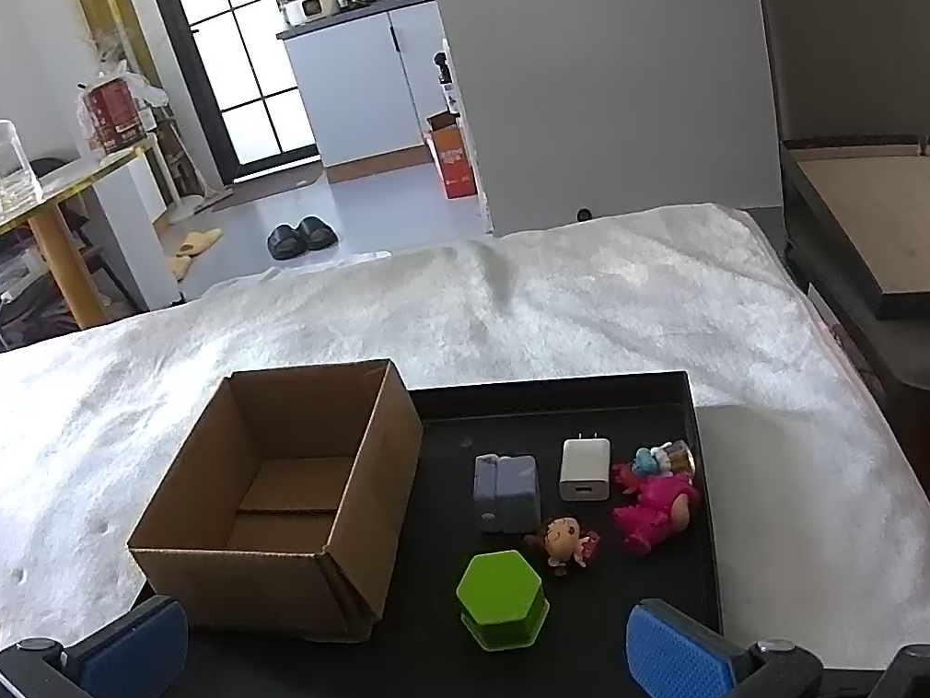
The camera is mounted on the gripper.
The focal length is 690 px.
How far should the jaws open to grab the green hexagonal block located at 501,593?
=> 4.9 cm, roughly.
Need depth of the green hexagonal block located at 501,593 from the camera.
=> 37.8 cm.
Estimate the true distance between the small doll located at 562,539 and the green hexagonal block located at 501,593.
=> About 6.8 cm, straight-line.
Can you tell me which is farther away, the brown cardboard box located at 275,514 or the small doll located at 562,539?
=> I think the brown cardboard box.
